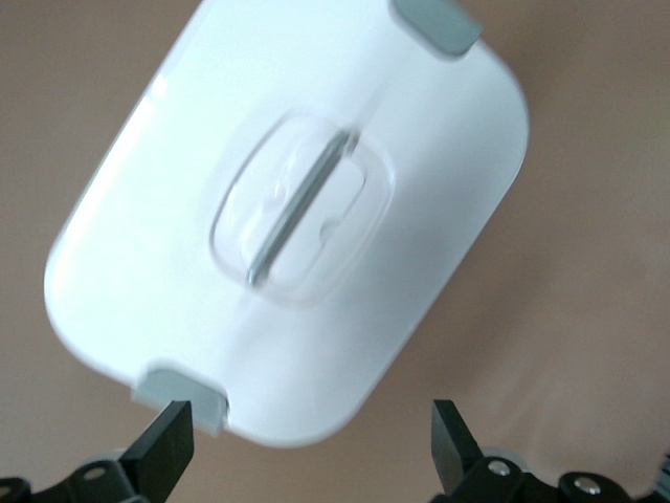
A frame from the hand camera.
how about pixel <321, 303>, is it farther than 40 cm from the camera -> no
At what distance from the camera does pixel <626, 24> appear (cm)? -> 43.3
distance from camera to pixel <75, 123> (cm)? -> 36.0
Estimate, in the real 3D scene, the distance from pixel <147, 374> to pixel <75, 123>. Report lengths in cm. -> 24.0
For this photo, is pixel <592, 155> or pixel <147, 374> closer to the camera? -> pixel <147, 374>
